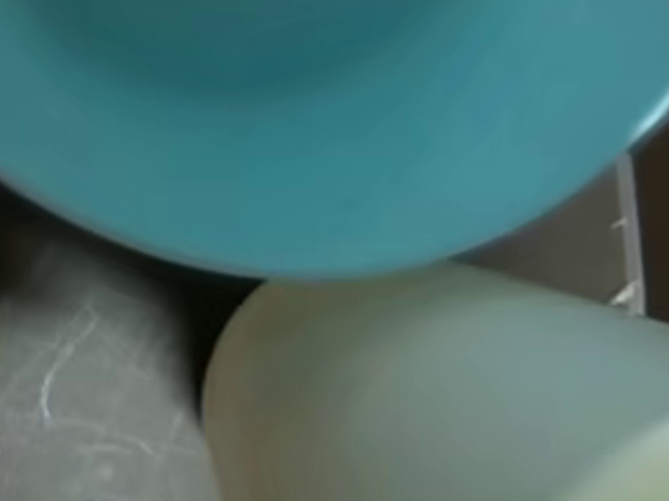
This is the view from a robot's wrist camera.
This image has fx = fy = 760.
**Which of the two, the point at x=22, y=227 or the point at x=390, y=464, is further from the camera?**
the point at x=22, y=227

**What depth does the camera see the point at x=630, y=26 at (centimeters)? Round it.**
about 10 centimetres

**Depth of the point at x=299, y=495 from the viewer (centimeters)? Round it.**
about 10 centimetres

**Tell me how far into the scene the point at x=406, y=113 sits, measured from the camera. I need it in centimeters. Round it.**
about 11 centimetres

**Give me the range from the camera to the point at x=89, y=36. I need it in centimeters. Round it.**
about 11 centimetres

**What's the camera's distance to the point at x=264, y=467 (centimeters)? Round it.**
about 11 centimetres

**Find the real distance, not the image one, between the point at x=89, y=36 and the point at x=390, y=464. I need it in centimeters. Round it.**
about 7 centimetres

